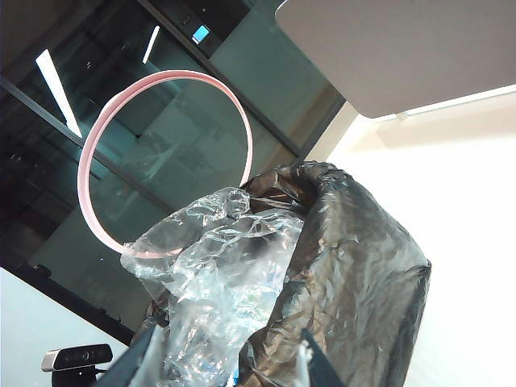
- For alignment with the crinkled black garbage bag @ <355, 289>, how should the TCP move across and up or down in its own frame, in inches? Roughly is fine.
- Right: 2 inches / down: 3 inches.
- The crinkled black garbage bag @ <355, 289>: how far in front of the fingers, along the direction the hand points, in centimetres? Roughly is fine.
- Roughly 8 centimetres.
